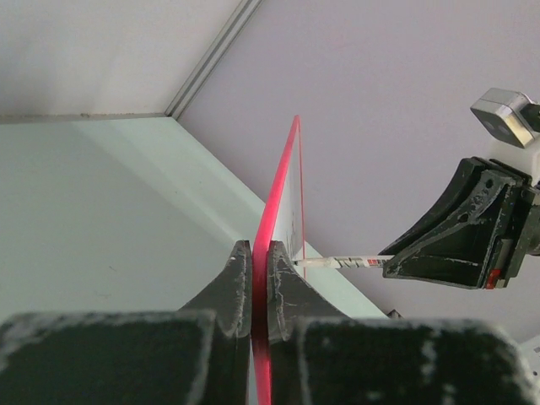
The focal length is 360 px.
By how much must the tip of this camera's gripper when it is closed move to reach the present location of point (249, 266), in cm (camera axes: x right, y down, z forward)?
(-0.3, 0.0, -3.8)

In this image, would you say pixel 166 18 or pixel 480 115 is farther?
pixel 166 18

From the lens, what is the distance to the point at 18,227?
1.191 ft

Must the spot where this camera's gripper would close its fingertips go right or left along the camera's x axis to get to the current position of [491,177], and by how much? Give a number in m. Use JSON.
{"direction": "right", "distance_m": 0.175}

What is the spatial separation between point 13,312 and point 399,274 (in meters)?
0.330

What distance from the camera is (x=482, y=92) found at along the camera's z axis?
72.8cm

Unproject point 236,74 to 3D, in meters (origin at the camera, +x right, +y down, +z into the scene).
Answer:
(-0.078, -0.296, 0.839)

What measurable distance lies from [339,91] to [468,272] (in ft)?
1.873

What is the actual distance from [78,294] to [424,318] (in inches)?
30.41

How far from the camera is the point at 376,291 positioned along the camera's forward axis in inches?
34.14

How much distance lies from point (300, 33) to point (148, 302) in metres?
0.644

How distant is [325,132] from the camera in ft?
2.692

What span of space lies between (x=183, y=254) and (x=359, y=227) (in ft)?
1.560

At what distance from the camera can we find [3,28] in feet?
1.307

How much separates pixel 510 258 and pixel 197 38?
0.685 m

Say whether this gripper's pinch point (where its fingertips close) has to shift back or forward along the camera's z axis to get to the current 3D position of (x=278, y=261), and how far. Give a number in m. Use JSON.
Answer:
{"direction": "back", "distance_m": 0.035}

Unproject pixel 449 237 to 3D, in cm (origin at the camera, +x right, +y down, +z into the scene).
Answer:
(15.0, 2.9, 30.5)

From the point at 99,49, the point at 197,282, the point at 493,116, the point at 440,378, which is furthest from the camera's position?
the point at 99,49

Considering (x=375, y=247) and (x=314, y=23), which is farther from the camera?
(x=375, y=247)

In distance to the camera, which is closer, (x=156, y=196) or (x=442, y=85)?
(x=156, y=196)

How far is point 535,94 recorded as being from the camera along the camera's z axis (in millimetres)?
709

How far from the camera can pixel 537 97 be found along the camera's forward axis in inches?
27.84

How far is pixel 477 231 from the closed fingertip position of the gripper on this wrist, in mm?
228

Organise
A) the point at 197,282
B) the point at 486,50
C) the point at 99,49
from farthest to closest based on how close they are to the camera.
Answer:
the point at 486,50, the point at 99,49, the point at 197,282

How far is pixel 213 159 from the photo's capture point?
853 mm

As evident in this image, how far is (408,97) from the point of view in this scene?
762mm

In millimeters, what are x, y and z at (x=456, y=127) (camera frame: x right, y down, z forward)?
(387, -155, 753)
